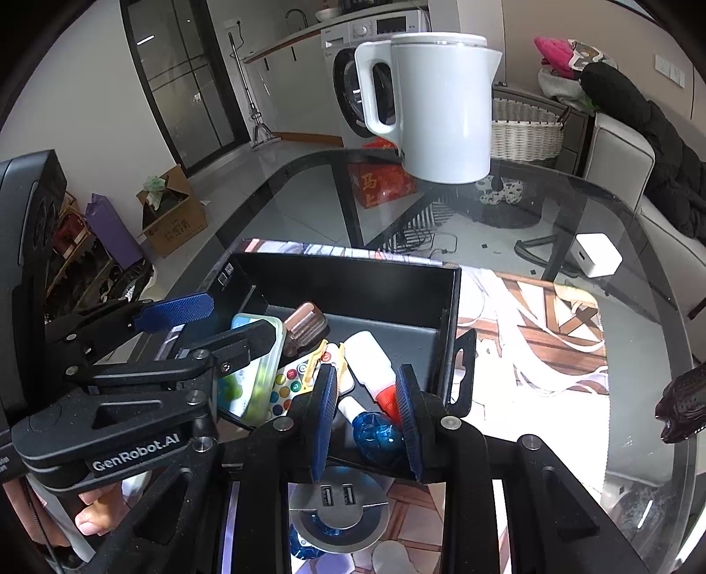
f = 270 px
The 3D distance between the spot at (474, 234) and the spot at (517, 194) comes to 12.9 centimetres.
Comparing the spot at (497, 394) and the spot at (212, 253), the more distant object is the spot at (212, 253).
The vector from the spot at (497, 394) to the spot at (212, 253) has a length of 39.4 centimetres.
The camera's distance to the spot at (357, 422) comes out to 16.4 centimetres.
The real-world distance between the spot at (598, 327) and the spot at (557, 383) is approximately 8.0 centimetres.
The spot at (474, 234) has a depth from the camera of 27.6 centimetres.
